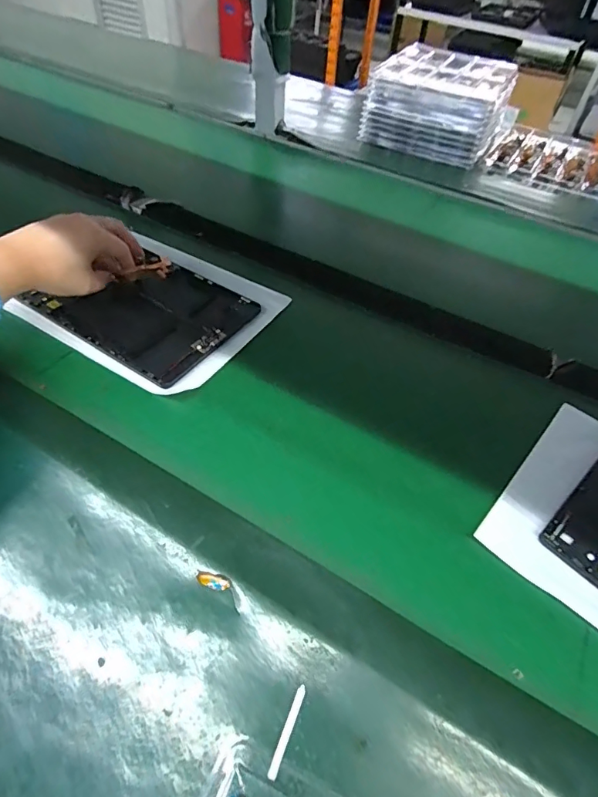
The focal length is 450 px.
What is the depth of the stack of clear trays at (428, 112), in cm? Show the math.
Edge pixels: (367, 85), (502, 119)
True span ~ 26.7 cm
Span in the image = sqrt((502 - 367)**2 + (119 - 85)**2) = 139 px
Distance = focal length * true span / span in the image = 450 * 26.7 / 139 = 86.4 cm
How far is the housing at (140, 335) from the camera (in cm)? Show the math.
Edge pixels: (20, 301), (260, 309)
True span ~ 26.3 cm
Span in the image = sqrt((260 - 20)**2 + (309 - 301)**2) = 240 px
Distance = focal length * true span / span in the image = 450 * 26.3 / 240 = 49.3 cm
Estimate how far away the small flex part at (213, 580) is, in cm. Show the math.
Edge pixels: (196, 578), (231, 585)
True span ~ 2.5 cm
Span in the image = sqrt((231 - 196)**2 + (585 - 578)**2) = 36 px
Distance = focal length * true span / span in the image = 450 * 2.5 / 36 = 31.2 cm
